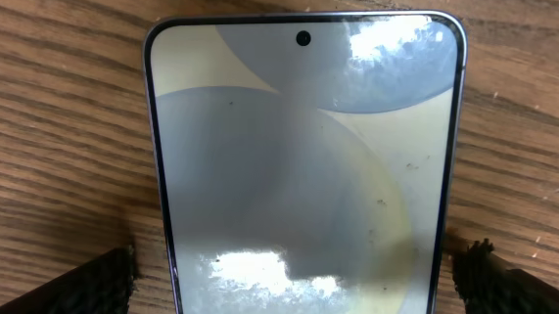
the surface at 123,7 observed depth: 0.08 meters
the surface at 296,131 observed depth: 0.09 meters
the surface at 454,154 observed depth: 0.09 meters
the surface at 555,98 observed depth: 0.08 meters
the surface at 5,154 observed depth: 0.09 meters
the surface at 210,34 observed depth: 0.08 meters
